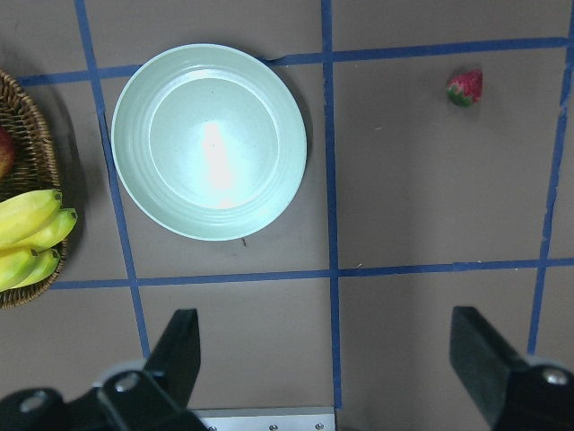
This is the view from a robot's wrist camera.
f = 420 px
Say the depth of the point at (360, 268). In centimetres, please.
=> 48.6 centimeters.
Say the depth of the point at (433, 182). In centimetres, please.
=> 45.3 centimeters.
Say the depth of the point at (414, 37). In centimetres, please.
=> 40.9 centimeters.
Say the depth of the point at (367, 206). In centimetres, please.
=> 46.3 centimeters.
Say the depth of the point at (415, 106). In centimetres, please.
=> 42.9 centimeters.
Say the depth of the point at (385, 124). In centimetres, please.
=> 43.5 centimeters.
